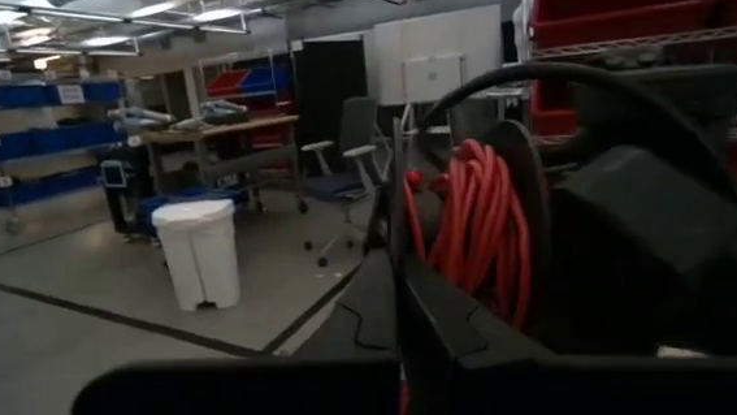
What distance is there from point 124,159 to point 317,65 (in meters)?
2.219

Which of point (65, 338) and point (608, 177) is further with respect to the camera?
point (65, 338)

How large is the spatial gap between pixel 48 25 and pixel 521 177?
6.937 m

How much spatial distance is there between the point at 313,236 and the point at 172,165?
1.333m

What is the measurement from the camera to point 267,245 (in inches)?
137.09

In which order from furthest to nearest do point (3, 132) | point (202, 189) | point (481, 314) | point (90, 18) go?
point (90, 18) > point (3, 132) > point (202, 189) > point (481, 314)

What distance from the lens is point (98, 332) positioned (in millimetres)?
2351

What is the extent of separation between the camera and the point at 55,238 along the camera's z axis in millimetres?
4166

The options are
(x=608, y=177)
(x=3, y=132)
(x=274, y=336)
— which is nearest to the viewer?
(x=608, y=177)

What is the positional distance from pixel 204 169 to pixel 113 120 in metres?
0.993

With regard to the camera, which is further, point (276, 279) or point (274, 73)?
point (274, 73)

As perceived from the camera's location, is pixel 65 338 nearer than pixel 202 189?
Yes

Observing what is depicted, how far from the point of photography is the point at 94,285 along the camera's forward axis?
9.713 ft

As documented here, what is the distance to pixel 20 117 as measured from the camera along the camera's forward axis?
4.493 meters

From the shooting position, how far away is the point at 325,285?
268.5 cm

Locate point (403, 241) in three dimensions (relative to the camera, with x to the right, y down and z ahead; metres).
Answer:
(0.009, 0.009, 0.108)

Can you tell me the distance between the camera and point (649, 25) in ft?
4.647

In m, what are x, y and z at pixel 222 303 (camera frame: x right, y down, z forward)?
(-0.882, 0.582, 2.539)

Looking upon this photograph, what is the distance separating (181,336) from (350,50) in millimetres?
3551

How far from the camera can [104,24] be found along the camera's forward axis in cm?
547.3

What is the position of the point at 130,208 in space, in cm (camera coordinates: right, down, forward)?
(-207.5, 1.1, 362.5)

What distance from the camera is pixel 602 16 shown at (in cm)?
145.0

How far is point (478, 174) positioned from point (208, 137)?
3.661m
